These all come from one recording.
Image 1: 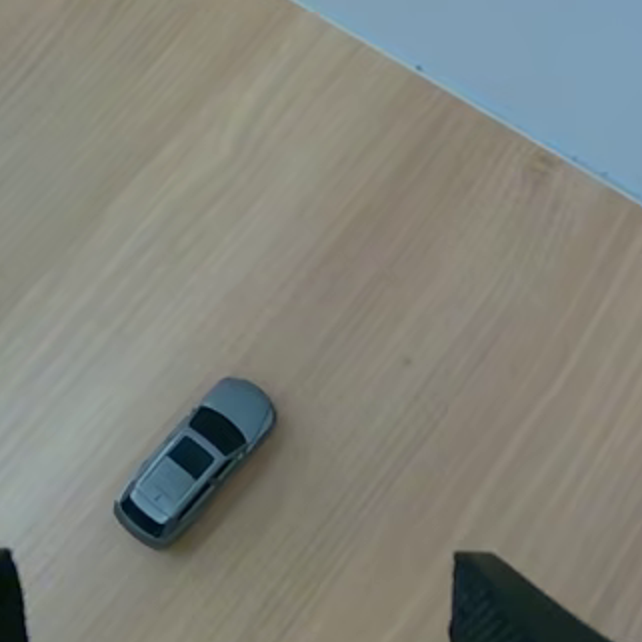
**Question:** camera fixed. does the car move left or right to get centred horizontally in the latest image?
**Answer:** right

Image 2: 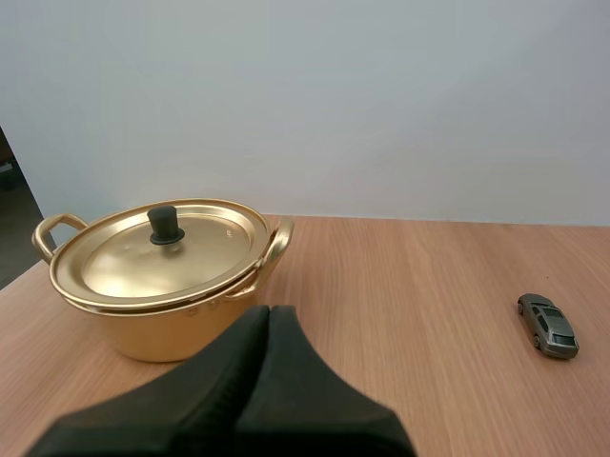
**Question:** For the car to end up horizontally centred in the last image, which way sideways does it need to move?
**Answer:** left

